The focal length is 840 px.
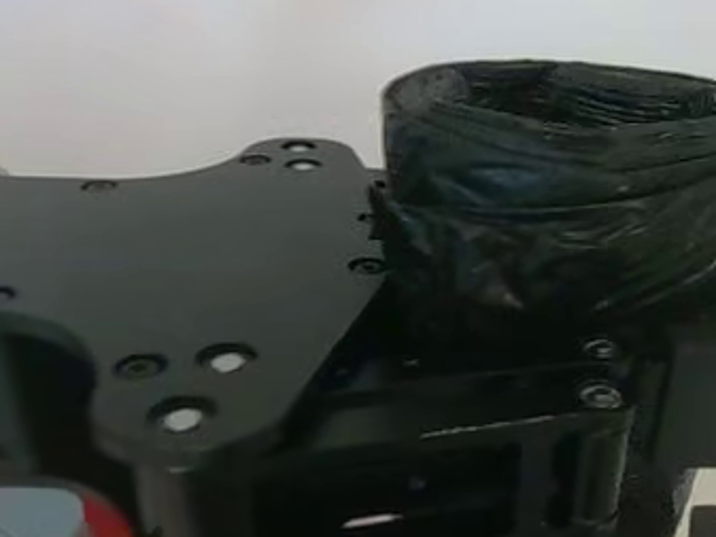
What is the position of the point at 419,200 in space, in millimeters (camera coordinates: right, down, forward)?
(7, -7, 91)

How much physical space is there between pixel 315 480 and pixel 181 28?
269mm

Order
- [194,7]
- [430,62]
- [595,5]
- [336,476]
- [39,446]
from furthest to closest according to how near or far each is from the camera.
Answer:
[194,7] → [430,62] → [595,5] → [39,446] → [336,476]

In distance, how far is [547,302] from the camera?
8.8 centimetres

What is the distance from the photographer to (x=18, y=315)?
0.095 m

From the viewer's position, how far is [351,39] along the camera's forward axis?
10.95 inches

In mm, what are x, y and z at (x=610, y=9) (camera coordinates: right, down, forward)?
(67, -69, 223)

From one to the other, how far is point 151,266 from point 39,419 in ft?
0.072

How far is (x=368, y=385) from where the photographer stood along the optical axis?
88mm

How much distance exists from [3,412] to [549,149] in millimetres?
68

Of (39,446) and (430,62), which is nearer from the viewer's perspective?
(39,446)

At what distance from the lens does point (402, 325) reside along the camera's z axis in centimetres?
9.9

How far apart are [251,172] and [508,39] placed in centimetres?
13.3

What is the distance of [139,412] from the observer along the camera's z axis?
0.078 m

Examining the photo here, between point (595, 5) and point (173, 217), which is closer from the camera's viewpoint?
point (173, 217)

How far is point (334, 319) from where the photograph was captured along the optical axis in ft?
0.304

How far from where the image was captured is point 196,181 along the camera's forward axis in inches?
5.21
